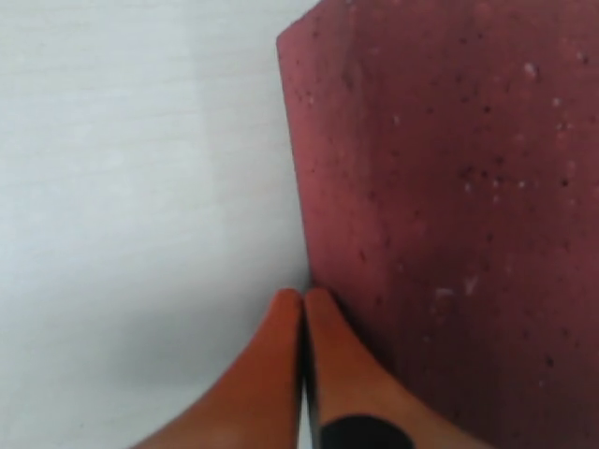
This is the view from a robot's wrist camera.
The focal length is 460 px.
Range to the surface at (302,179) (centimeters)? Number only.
13.0
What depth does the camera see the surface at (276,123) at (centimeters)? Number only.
13.8
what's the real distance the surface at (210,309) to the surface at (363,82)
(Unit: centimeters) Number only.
8.4
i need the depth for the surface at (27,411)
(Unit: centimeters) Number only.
12.7
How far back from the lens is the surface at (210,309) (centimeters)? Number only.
13.9
